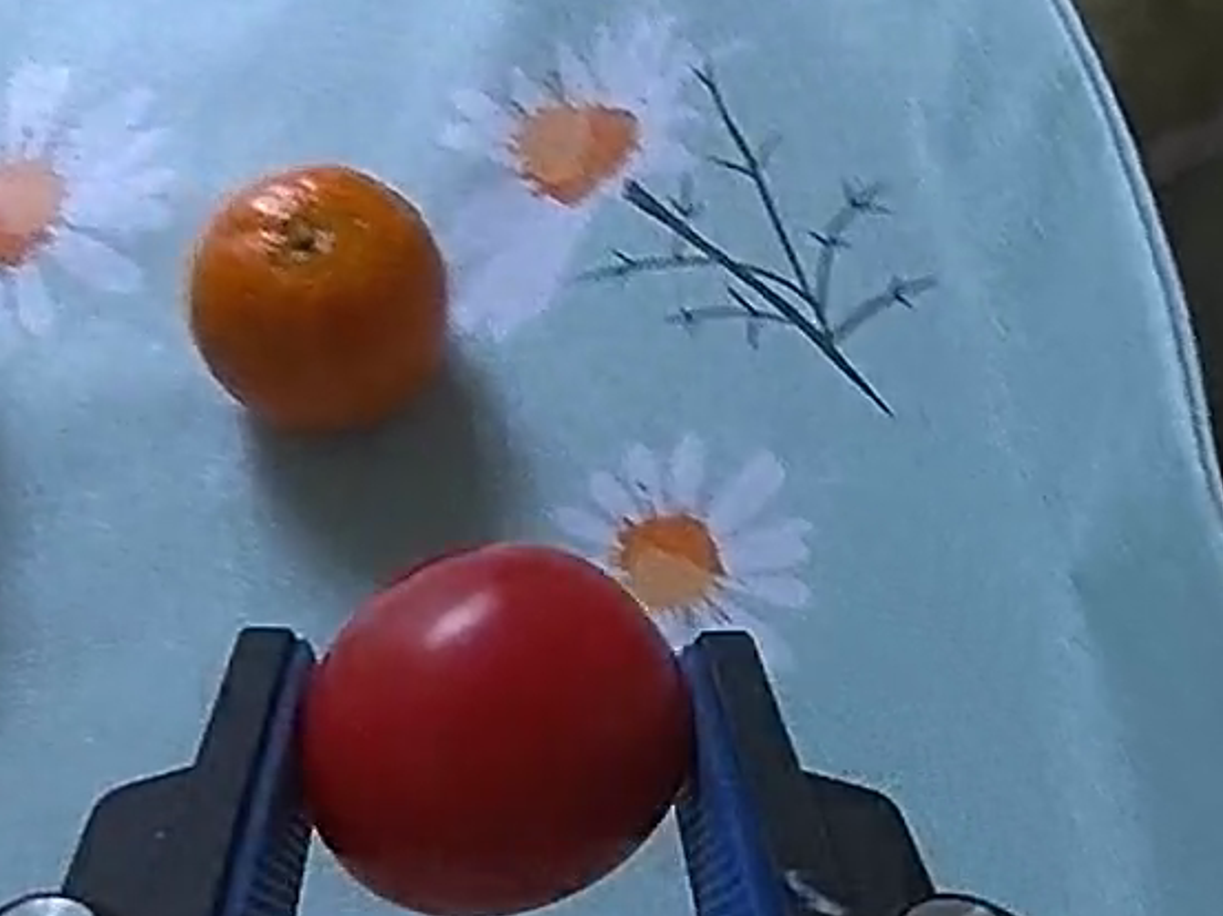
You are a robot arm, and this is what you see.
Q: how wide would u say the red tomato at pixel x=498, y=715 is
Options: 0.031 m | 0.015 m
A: 0.031 m
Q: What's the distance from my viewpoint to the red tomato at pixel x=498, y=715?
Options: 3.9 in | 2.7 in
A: 3.9 in
